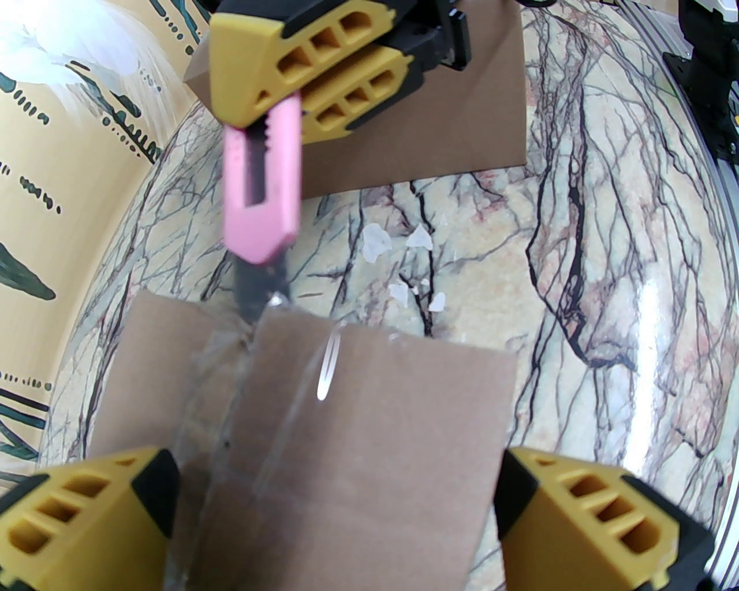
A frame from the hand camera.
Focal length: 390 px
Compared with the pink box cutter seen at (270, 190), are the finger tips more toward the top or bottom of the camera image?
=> Bottom
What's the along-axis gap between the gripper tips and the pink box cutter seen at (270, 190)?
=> 50 millimeters
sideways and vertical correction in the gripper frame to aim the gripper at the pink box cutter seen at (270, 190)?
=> Left 12 millimeters, then up 57 millimeters
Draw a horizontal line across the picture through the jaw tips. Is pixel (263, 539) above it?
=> No
